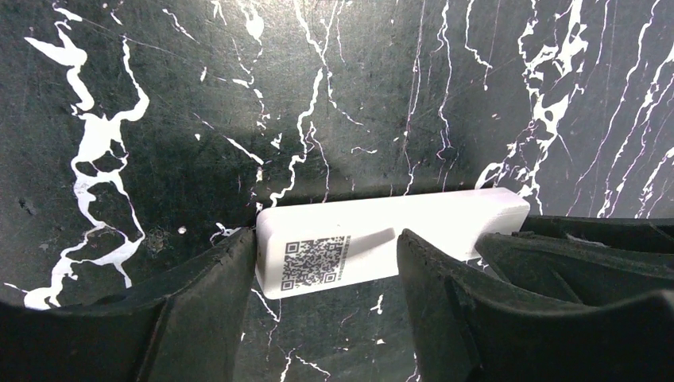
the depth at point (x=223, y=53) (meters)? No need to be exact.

Approximately 0.12 m.

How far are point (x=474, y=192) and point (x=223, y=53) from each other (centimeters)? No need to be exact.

Approximately 14 cm.

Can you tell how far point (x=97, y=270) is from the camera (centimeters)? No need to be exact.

Approximately 13 cm.

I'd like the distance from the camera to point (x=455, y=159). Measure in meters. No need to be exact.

Approximately 0.18 m.

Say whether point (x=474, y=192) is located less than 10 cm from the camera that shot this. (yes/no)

No.

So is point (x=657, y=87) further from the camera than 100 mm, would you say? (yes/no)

Yes.

